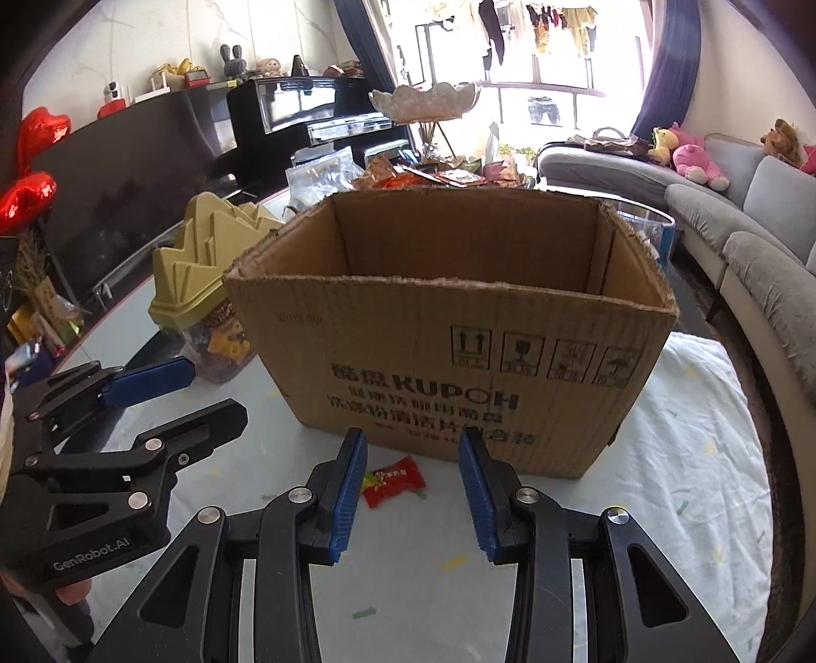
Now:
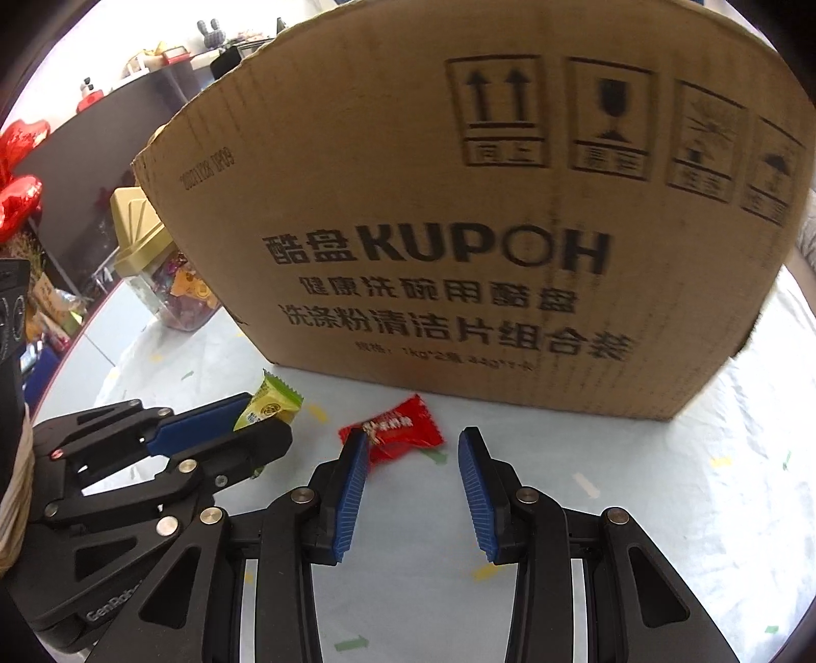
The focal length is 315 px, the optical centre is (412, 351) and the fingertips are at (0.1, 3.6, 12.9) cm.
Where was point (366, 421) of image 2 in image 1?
[377, 470]
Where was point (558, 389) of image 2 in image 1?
[496, 458]
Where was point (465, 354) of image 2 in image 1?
[442, 436]
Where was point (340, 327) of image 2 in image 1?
[367, 413]
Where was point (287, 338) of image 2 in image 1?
[324, 413]
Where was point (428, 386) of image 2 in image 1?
[417, 450]
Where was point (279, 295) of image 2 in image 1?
[329, 391]
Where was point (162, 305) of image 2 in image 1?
[195, 356]
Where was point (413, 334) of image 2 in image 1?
[413, 423]
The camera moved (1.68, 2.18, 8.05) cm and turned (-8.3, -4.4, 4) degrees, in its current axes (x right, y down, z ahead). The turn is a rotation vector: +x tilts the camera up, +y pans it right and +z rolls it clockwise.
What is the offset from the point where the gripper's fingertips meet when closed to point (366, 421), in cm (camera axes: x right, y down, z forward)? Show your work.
In image 1: (377, 470)
Lens distortion: small
With the camera's turn undone = (377, 470) rotated by (8.3, 4.4, -4) degrees = (409, 421)
Shift in x = 409 − 366 = 43 px
Pixels from centre = 409 − 412 = -3 px
Depth = (focal length × move right − pixels from centre × move ahead) / shift = (315 × 1.68 − (-3) × 8.05) / 43 = (529.2 − (-24.15)) / 43 = 553.35 / 43 = 12.9 cm
Right of the camera = (x − centre x) × depth / focal length = (366 − 412) × 12.9 / 315 = -1.9 cm
Down from the camera = (y − centre y) × depth / focal length = (421 − 351) × 12.9 / 315 = 2.9 cm
From the fingertips = (right, down, depth) − fingertips = (-1.9, 2.9, 12.9) − (0.1, 3.6, 12.9) = (-2.0, -0.7, 0.0) cm
Would closing now pinch that exact spot? maybe
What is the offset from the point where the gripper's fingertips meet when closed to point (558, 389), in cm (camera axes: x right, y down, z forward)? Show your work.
In image 1: (496, 458)
Lens distortion: too large to triangulate
Depth by eye ≈ 11.1 cm
Right of the camera ≈ 5.6 cm
Down from the camera ≈ 1.5 cm
From the fingertips = (right, down, depth) − fingertips = (5.6, 1.5, 11.1) − (0.1, 3.6, 12.9) = (5.5, -2.1, -1.8) cm
Would closing now pinch that exact spot? no
